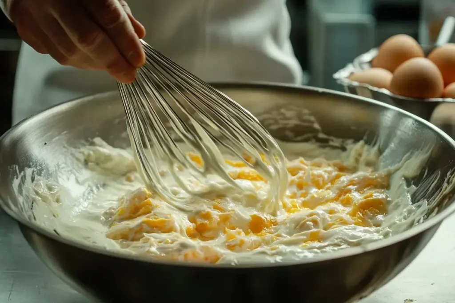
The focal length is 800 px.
Along the viewing direction, how far away is the brown egg at (397, 52) (millimeters)? Roughly 819 millimeters
Find the difference in distance from the camera, point (195, 48) versus the metal whisk at (196, 128). (in millimeters) Roughly 157 millimeters
Give me the range from the camera to point (328, 66). (in millimeters) Roughly 1032 millimeters
What is the direct line distance between the metal whisk at (196, 128) and the brown egg at (397, 52) (millimeters)? Roughly 309 millimeters
Between point (325, 188) and point (5, 34), which is nearer the lens? Point (325, 188)
Roughly how far is point (195, 48) from point (325, 188) in the actual scene (millimeters)? Roughly 208 millimeters
